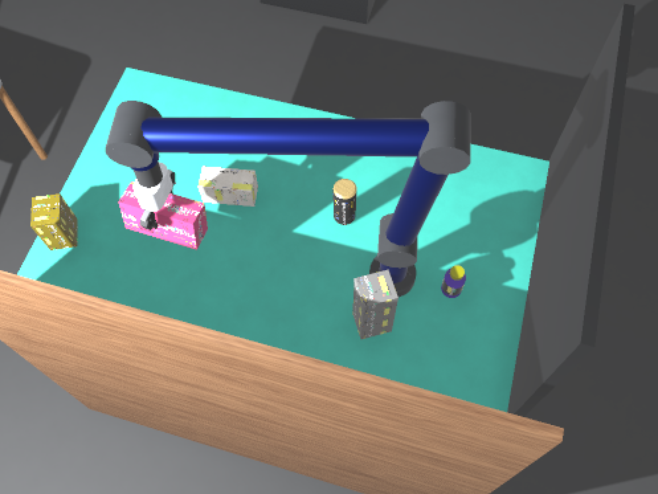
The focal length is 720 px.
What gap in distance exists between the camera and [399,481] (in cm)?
182.6

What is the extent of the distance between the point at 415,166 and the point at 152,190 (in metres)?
0.50

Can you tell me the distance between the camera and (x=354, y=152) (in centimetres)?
115.8

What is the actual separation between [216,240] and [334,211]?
289mm

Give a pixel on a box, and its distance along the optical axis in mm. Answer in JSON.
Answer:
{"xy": [54, 221], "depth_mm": 1588}

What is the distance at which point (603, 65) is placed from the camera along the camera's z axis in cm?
138.5

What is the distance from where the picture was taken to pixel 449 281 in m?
1.57

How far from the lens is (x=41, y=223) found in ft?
5.21

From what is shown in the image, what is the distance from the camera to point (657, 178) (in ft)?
8.76

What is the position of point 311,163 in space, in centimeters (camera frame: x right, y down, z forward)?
(-4.3, -21.1, 179.6)

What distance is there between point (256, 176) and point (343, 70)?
4.344 ft

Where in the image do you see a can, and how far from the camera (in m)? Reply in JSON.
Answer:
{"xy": [344, 201], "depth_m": 1.614}

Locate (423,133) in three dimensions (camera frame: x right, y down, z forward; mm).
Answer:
(147, -179, 1123)

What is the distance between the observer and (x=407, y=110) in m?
2.82

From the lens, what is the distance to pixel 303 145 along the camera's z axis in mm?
1160
